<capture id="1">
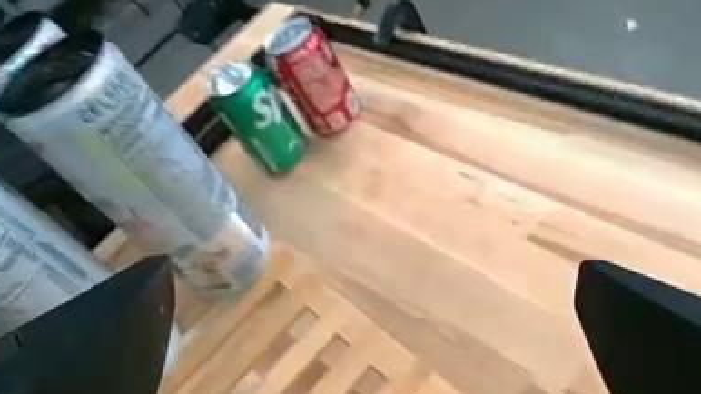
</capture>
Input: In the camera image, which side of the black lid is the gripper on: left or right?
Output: right
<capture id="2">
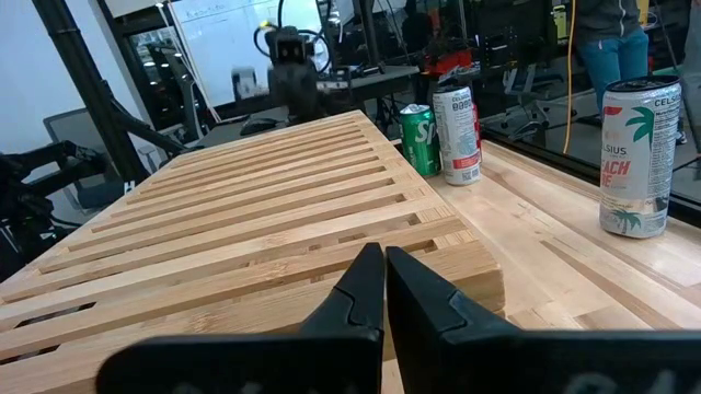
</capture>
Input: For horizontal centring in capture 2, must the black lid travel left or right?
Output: left
